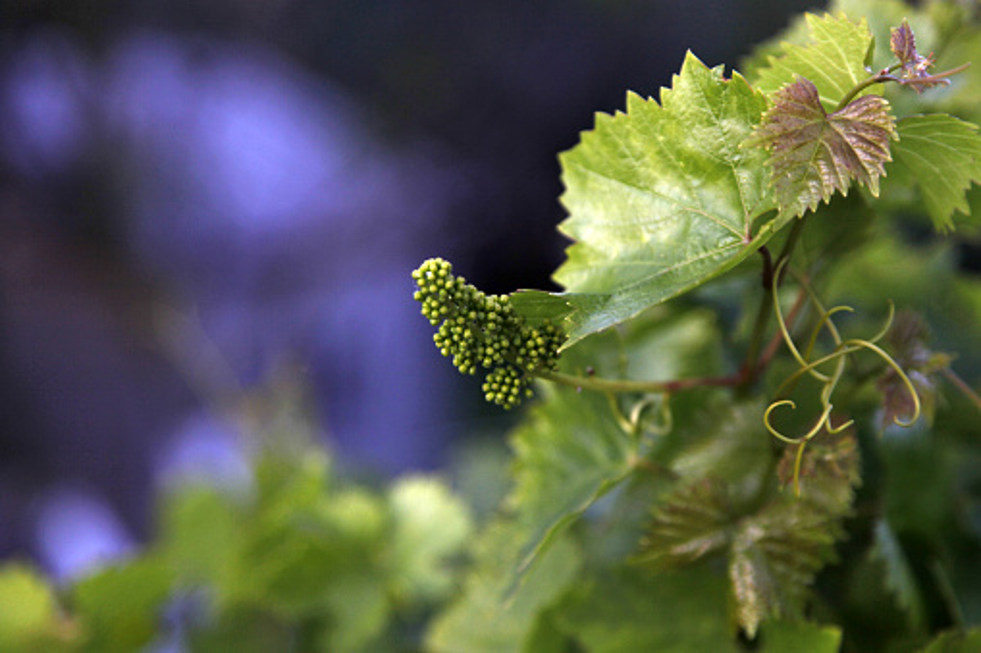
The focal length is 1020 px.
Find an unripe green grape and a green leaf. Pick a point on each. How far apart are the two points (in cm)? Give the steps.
Unripe green grape: pixel (484, 334), depth ≈ 27.4 cm
Green leaf: pixel (663, 197), depth ≈ 30.1 cm
Gap in the image plane ≈ 6.6 cm
Depth gap = 30.1 - 27.4 = 2.7 cm
Distance = √(gap in the image plane² + depth gap²) = √(6.6² + 2.7²) = 7.1 cm
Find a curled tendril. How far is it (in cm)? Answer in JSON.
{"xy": [825, 376], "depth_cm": 30.1}
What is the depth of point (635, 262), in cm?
29.7
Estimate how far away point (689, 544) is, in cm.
32.0
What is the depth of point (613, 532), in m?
0.401
